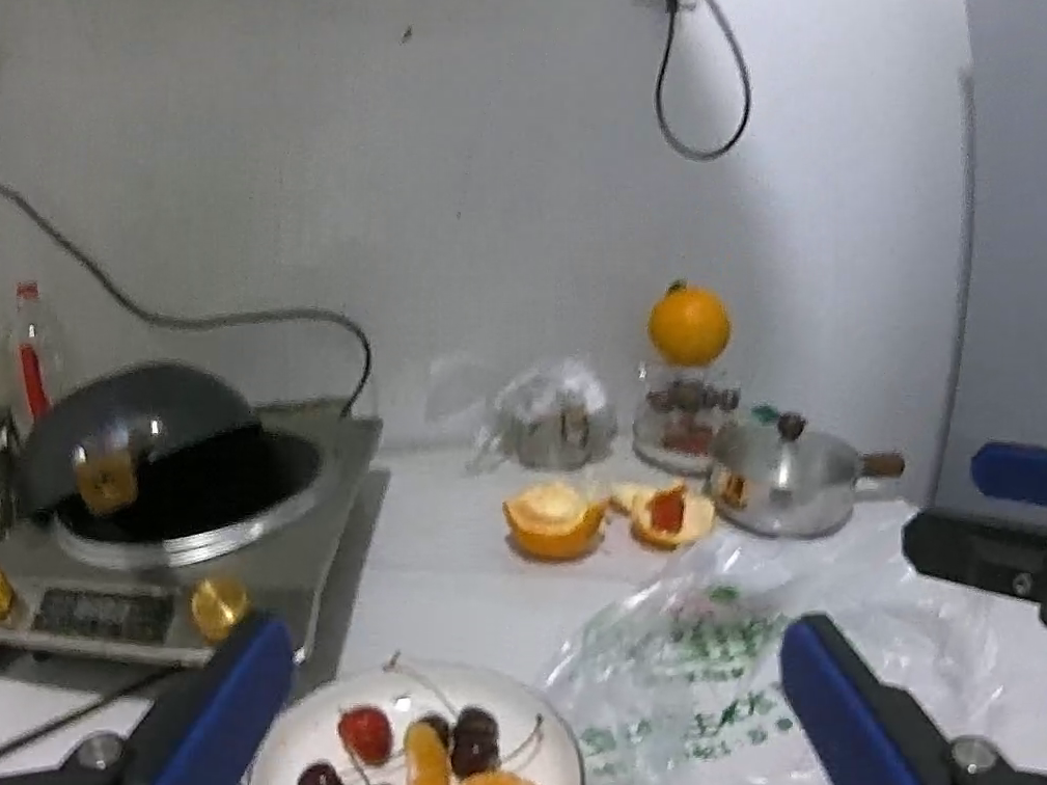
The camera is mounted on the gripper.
**Question:** Do you know how wide the whole orange is? Give it in centimetres.
**Answer:** 9.1 centimetres

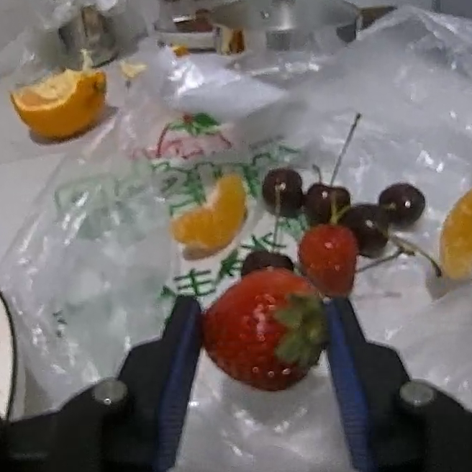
**Question:** Do you know how wide the large strawberry near x=264, y=331 is? Give it in centimetres.
**Answer:** 3.2 centimetres

